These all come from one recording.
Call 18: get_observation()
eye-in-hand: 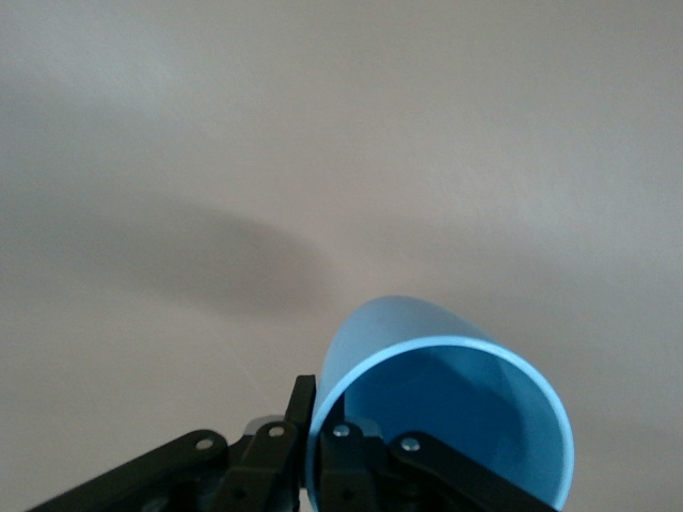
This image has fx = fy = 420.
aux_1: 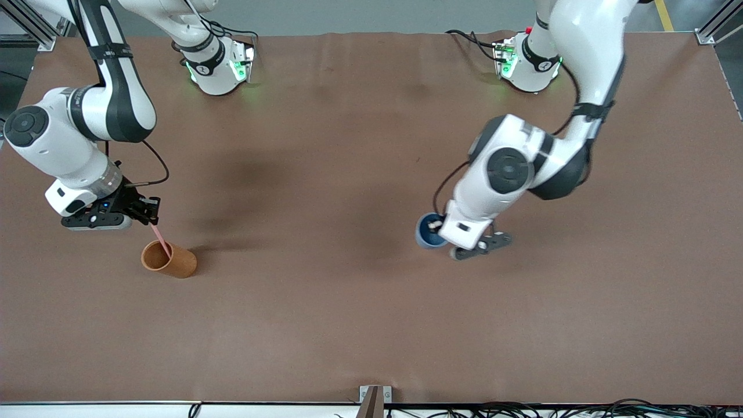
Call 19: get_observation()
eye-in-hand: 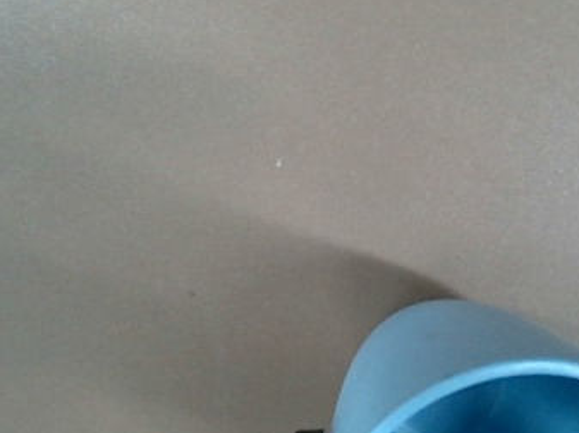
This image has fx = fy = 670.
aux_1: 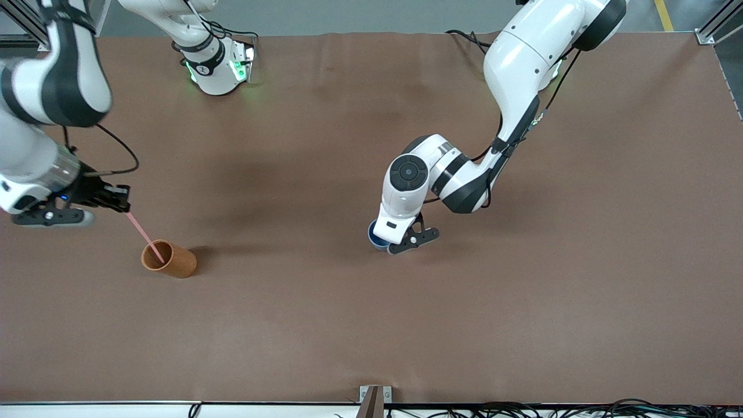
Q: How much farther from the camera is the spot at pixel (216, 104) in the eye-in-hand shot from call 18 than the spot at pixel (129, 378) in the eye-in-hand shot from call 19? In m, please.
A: 0.065 m
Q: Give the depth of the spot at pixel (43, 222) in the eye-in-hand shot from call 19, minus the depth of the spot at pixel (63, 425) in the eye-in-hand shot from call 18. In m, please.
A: -0.119 m
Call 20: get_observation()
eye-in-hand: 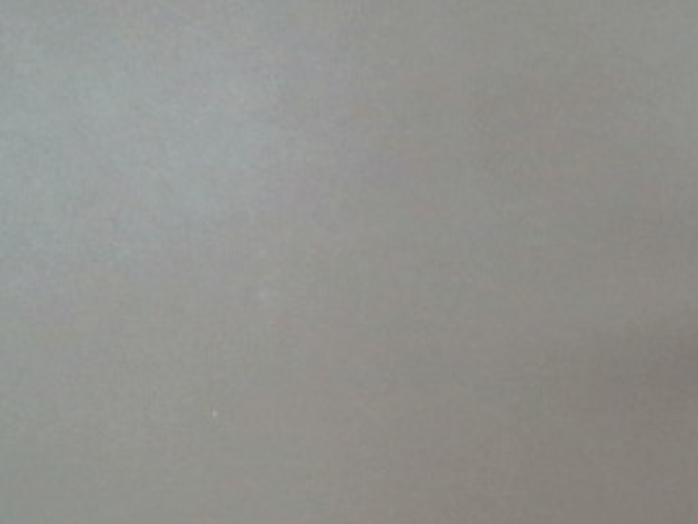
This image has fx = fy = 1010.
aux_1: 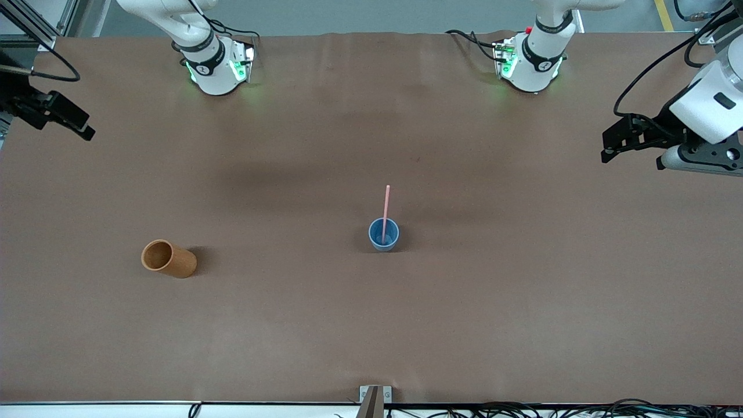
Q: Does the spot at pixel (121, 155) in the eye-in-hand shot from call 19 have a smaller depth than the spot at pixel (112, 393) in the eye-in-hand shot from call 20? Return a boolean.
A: True
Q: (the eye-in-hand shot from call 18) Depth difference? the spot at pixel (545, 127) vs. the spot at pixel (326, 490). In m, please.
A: Approximately 0.214 m
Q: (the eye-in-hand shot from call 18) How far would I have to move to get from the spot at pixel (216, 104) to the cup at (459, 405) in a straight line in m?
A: Approximately 0.246 m
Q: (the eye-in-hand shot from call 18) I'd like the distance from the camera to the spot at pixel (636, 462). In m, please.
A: Approximately 0.375 m
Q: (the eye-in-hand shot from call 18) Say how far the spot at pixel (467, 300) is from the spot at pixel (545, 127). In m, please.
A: Approximately 0.142 m
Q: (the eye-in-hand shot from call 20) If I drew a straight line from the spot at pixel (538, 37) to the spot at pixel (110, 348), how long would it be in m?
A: Approximately 0.321 m
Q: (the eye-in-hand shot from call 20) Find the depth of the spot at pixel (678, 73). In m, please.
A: Approximately 0.583 m
